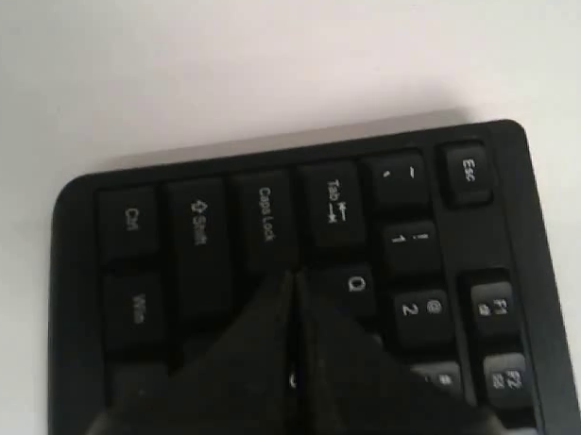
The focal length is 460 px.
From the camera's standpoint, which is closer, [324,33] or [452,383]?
[452,383]

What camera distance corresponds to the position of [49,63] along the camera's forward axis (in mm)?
149

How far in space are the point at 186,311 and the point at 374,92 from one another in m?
0.089

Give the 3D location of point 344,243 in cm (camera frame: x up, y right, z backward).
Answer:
(-0.7, 1.5, -12.6)

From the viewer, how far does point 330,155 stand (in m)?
0.132

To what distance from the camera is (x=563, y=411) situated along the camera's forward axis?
12.3cm

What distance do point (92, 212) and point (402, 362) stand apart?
0.306 ft

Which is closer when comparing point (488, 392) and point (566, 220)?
point (488, 392)

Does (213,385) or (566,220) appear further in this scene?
(566,220)

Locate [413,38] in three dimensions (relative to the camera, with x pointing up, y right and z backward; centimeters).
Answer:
(5.9, 4.0, -15.1)

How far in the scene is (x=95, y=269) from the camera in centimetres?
12.9

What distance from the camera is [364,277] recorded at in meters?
0.125

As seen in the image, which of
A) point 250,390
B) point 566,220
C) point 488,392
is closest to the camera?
point 250,390

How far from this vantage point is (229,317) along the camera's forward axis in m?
0.125

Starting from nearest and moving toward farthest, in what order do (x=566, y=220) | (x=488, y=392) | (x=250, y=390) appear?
1. (x=250, y=390)
2. (x=488, y=392)
3. (x=566, y=220)

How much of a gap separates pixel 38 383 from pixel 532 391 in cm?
13.5

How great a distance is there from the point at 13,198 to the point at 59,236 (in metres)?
0.026

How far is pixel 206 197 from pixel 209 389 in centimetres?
7.1

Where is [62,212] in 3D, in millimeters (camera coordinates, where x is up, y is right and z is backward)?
(1, -64, -132)

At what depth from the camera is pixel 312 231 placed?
0.126m

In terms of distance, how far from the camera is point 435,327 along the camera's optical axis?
0.124 metres

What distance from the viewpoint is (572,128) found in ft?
0.484

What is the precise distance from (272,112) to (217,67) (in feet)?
0.077
